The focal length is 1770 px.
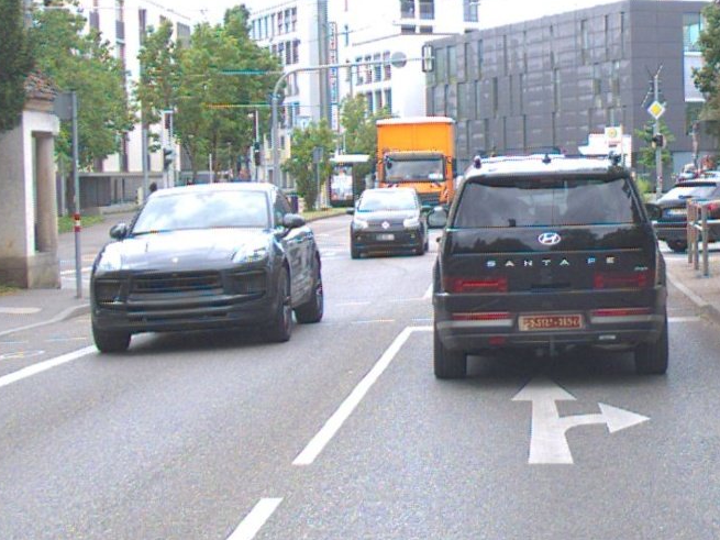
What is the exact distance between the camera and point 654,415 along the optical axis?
11828 millimetres

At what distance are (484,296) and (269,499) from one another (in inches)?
175

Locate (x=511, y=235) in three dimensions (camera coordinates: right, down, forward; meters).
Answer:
(1.11, -0.23, 13.01)

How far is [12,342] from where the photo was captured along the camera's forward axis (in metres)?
21.1

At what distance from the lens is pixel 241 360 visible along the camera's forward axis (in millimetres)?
16418

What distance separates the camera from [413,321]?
65.7 ft

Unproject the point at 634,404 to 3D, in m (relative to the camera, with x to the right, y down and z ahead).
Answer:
(1.93, 0.90, 12.38)

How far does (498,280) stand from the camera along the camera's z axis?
13.1 m

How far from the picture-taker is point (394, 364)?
1568 centimetres

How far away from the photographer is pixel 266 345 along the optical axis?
17809 mm

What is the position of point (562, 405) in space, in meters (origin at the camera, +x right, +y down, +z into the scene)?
(1.42, 0.90, 12.44)

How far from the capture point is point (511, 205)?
15.1 meters

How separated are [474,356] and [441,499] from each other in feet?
17.1

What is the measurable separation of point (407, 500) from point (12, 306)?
18.3 meters

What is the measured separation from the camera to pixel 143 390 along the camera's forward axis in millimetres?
14434
